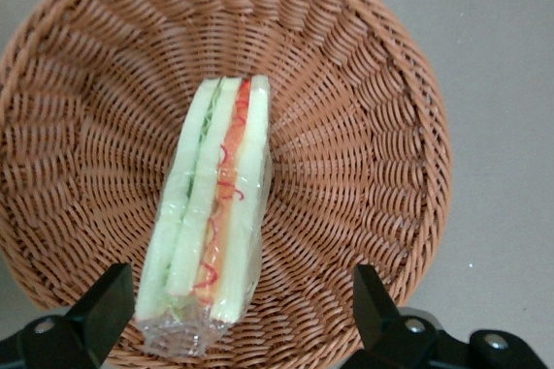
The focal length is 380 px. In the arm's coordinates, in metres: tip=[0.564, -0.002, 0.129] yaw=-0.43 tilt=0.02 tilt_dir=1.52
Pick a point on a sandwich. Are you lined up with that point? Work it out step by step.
Sandwich: at (211, 213)
Going straight down, the gripper lands at: (249, 250)
Gap right in the picture ≈ -0.019 m
Gap up in the picture ≈ 0.017 m
Picture right, in the arm's axes = (cos(yaw), sin(yaw)) = (cos(-0.43), sin(-0.43)) = (0.909, -0.417)
Picture up, in the arm's axes = (-sin(yaw), cos(yaw)) = (0.417, 0.909)
Move = gap right × picture right + gap up × picture up = -0.019 × (0.909, -0.417) + 0.017 × (0.417, 0.909) = (-0.010, 0.023) m
Target = tip + move = (0.564, -0.002) + (-0.010, 0.023) = (0.554, 0.021) m
Length of the move = √((-0.010)² + 0.023²) = 0.025 m
Lined up (within 0.02 m)? 0.025 ≥ 0.02, so no
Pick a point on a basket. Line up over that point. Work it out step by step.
Basket: at (349, 106)
Going straight down, the gripper lands at: (249, 250)
Gap right in the picture ≈ 0.066 m
Gap up in the picture ≈ 0.067 m
Picture right, in the arm's axes = (cos(yaw), sin(yaw)) = (cos(-0.43), sin(-0.43)) = (0.909, -0.417)
Picture up, in the arm's axes = (-sin(yaw), cos(yaw)) = (0.417, 0.909)
Move = gap right × picture right + gap up × picture up = 0.066 × (0.909, -0.417) + 0.067 × (0.417, 0.909) = (0.088, 0.033) m
Target = tip + move = (0.564, -0.002) + (0.088, 0.033) = (0.652, 0.031) m
Length of the move = √(0.088² + 0.033²) = 0.094 m
Lined up before the move (within 0.02 m)? 0.094 ≥ 0.02, so no
